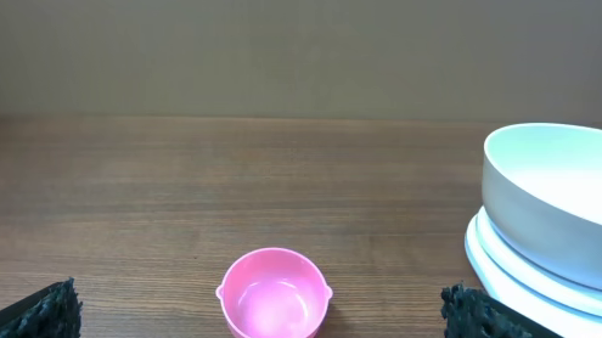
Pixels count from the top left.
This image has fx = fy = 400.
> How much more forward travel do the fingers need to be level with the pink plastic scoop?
around 6.2 inches
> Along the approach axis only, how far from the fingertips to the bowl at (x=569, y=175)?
around 9.7 inches
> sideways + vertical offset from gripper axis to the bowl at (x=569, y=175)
10.7 inches to the right; 3.6 inches down
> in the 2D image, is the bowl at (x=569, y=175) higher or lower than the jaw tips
higher
